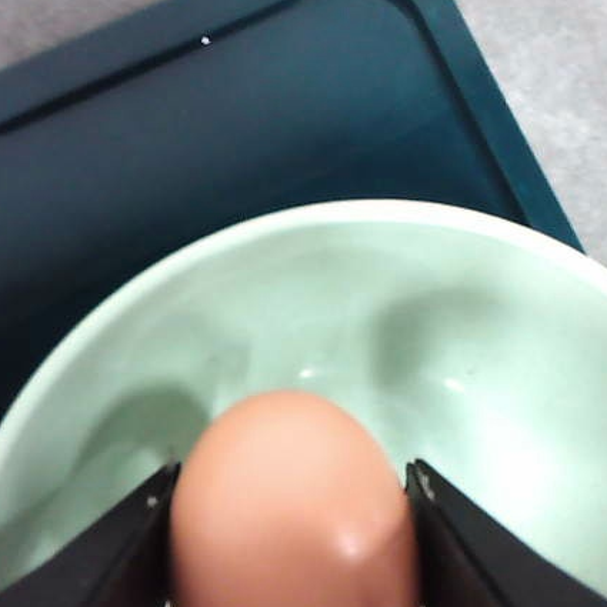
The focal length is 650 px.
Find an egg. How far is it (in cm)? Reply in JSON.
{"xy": [296, 547], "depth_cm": 9.7}
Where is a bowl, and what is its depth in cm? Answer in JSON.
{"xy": [489, 352], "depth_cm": 14.0}
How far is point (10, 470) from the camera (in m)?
0.101
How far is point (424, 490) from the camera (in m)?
0.111
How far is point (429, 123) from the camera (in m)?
0.168
